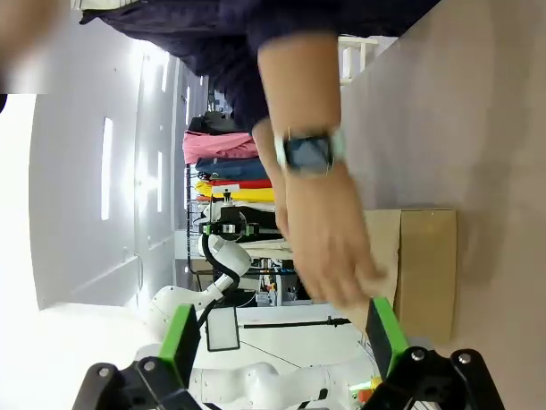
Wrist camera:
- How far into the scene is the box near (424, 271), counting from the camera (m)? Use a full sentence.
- Looking through the camera, the box near (424, 271) is about 0.359 m away.
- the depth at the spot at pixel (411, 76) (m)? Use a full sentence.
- In camera coordinates, the spot at pixel (411, 76) has a depth of 0.461 m.
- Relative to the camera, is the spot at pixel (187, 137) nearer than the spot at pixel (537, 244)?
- No.
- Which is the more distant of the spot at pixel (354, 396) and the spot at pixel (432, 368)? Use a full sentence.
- Of the two, the spot at pixel (354, 396) and the spot at pixel (432, 368), the farther is the spot at pixel (354, 396).
